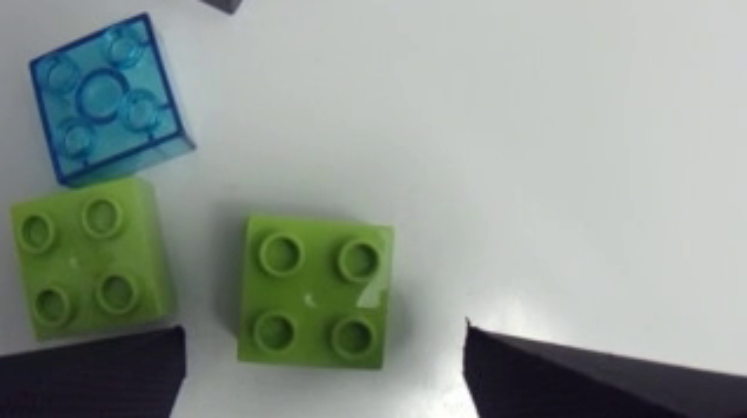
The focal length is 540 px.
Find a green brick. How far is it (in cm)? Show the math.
Location: (318, 264)
Edge pixels: (309, 366), (321, 221)
Span in pixels = √((321 − 309)² + (366 − 221)²) = 145 px
True span ≈ 3.1 cm
Depth = focal length × true span / span in pixels = 540 × 3.1 / 145 = 11.5 cm
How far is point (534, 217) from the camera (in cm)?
13.7
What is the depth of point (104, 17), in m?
0.128
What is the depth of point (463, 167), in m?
0.136
